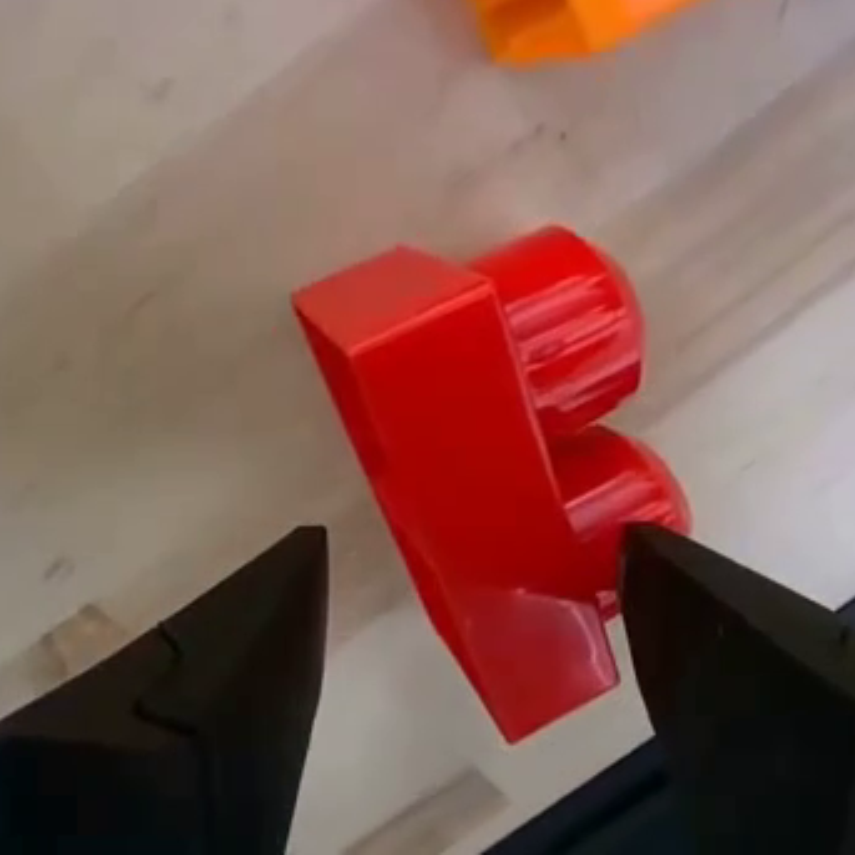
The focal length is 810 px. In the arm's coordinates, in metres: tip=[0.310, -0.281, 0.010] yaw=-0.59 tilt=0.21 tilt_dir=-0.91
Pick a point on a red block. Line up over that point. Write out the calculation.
Red block: at (487, 457)
Where the gripper would land: (477, 555)
Gap right in the image: about -0.002 m
Gap up in the image: about 0.019 m
Image right, in the arm's axes = (cos(yaw), sin(yaw)) = (cos(-0.59), sin(-0.59)) = (0.831, -0.556)
Image up, in the arm's axes = (-sin(yaw), cos(yaw)) = (0.556, 0.831)
Move = gap right * image right + gap up * image up = -0.002 * (0.831, -0.556) + 0.019 * (0.556, 0.831) = (0.009, 0.017) m
New position = tip + move = (0.310, -0.281) + (0.009, 0.017) = (0.319, -0.264) m
Distance to move = sqrt(0.009^2 + 0.017^2) = 0.019 m
Lined up already (within 0.02 m)? 0.019 < 0.02, so yes
